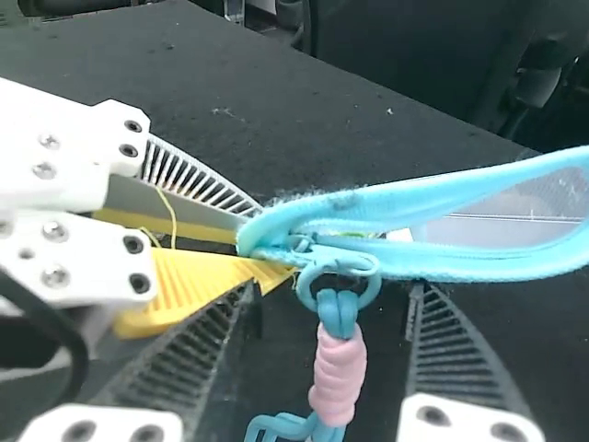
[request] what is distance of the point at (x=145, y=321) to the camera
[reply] approximately 11.6 cm
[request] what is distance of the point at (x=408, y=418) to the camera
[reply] approximately 7.5 cm
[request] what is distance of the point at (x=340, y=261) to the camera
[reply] approximately 13.8 cm
